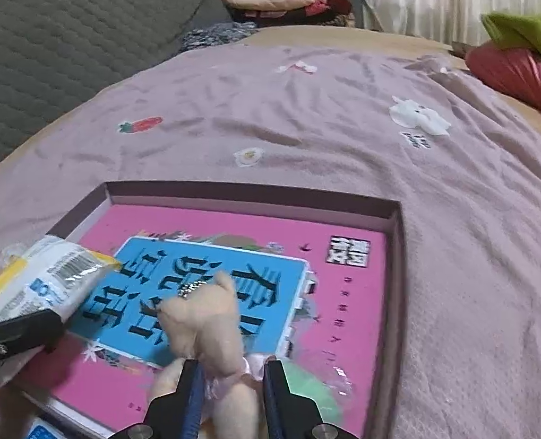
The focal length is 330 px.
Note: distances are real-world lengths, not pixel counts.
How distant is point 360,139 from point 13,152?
0.678 m

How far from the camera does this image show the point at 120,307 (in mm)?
216

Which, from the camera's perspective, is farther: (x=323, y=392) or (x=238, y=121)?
(x=238, y=121)

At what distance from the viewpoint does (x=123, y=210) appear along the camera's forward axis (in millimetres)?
325

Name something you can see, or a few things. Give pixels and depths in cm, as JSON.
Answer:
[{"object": "pink dress", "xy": [225, 385], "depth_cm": 10.3}, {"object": "tray", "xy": [242, 191], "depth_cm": 29.3}]

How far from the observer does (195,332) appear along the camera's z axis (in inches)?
5.05

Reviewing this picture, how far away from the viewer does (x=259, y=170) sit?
346 millimetres

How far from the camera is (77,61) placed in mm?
728

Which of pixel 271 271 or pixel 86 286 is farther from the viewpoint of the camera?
pixel 271 271

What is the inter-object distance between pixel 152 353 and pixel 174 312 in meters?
0.069

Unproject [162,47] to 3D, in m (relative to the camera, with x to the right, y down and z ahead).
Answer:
(-0.372, -0.663, 1.063)

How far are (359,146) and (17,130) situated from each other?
28.44 inches

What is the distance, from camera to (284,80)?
57.3 cm

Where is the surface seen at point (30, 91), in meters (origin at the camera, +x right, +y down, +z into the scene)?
(-0.558, -0.350, 0.600)

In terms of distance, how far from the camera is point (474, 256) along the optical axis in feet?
0.752

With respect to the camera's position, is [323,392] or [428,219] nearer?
[323,392]

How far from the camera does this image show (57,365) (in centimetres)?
17.7

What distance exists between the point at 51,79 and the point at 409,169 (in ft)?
2.730
